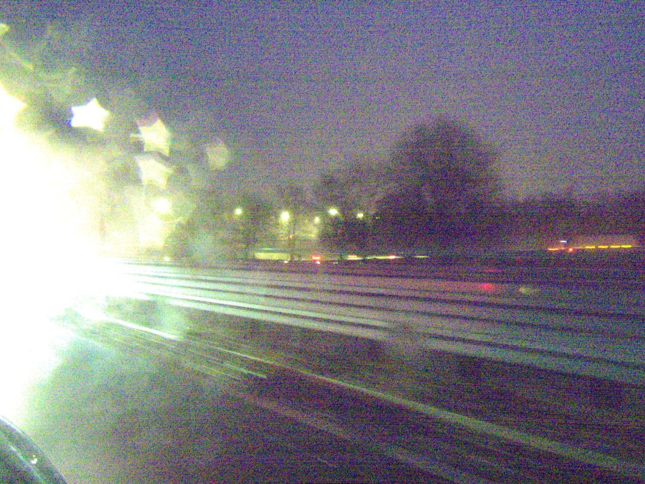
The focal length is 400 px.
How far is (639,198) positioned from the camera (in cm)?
5492

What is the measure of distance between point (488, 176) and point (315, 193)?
15157mm

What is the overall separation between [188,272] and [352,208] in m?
30.1

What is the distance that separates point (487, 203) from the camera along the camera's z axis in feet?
110

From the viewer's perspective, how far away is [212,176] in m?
30.0

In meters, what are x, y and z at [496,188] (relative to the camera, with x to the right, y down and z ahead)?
(14.55, -4.33, 33.04)

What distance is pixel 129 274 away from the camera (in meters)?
7.79

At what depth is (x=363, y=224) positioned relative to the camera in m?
39.3

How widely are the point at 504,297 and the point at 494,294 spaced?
75mm

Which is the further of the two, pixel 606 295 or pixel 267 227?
pixel 267 227

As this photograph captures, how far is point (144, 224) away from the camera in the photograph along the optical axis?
63.9 metres

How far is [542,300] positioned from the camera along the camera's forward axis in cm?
298

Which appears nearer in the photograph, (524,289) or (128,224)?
(524,289)

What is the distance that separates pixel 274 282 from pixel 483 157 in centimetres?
3093

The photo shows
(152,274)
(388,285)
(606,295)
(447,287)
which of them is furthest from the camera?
(152,274)

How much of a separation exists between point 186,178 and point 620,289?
5271 cm

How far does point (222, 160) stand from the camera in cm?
3027

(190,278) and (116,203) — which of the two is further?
(116,203)

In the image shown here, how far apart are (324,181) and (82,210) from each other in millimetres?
28657

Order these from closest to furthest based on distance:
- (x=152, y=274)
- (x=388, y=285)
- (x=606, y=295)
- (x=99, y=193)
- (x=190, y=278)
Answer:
(x=606, y=295)
(x=388, y=285)
(x=190, y=278)
(x=152, y=274)
(x=99, y=193)

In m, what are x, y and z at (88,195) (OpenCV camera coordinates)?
(-26.40, -5.19, 46.55)

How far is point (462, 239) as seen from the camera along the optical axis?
37082mm

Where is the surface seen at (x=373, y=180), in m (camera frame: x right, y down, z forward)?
(5.01, -5.78, 39.07)
